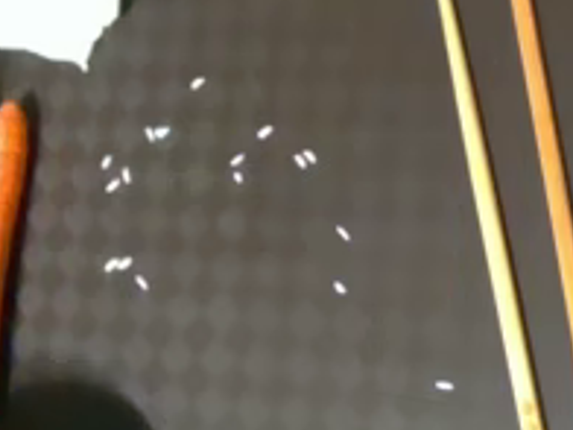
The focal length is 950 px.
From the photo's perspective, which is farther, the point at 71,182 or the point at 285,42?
the point at 71,182

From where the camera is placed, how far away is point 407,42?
36.5cm

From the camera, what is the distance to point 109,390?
1.276 ft

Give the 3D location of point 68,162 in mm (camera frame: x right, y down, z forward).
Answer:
(-88, -22, 418)

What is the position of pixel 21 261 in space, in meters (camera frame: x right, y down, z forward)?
(-0.108, 0.020, 0.417)

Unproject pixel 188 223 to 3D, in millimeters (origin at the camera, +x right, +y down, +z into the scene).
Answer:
(-37, 4, 389)

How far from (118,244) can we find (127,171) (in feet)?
0.10

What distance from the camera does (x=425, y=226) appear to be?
34.8cm

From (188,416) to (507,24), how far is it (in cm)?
19.2

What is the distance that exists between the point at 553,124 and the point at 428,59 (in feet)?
0.18

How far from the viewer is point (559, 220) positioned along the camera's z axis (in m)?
0.33

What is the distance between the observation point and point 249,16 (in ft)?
1.30

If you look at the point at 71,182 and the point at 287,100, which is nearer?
the point at 287,100

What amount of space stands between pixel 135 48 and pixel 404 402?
0.616ft

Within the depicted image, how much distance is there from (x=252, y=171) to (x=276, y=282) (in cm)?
4.6

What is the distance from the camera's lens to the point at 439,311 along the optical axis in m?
0.34

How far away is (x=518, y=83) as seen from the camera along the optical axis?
34.4 cm

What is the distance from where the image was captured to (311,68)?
1.245 feet

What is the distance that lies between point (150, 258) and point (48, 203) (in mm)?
56

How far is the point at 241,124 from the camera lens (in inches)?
15.26
